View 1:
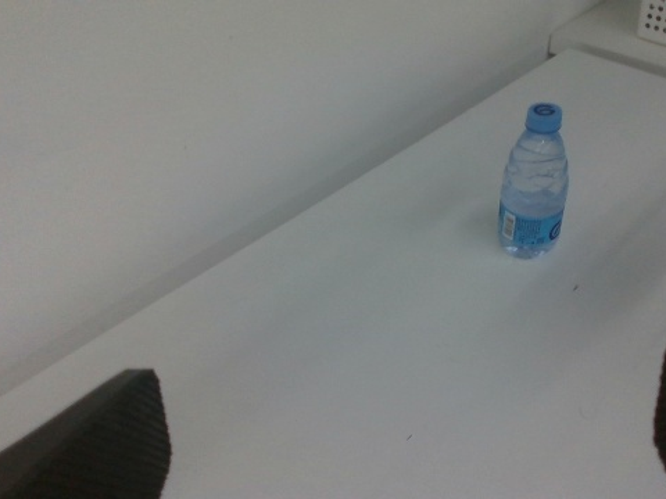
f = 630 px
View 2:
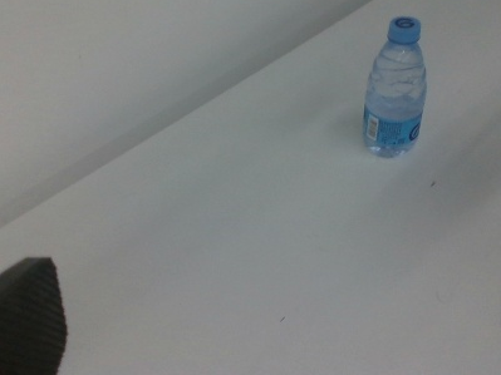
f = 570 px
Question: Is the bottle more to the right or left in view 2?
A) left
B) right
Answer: B)

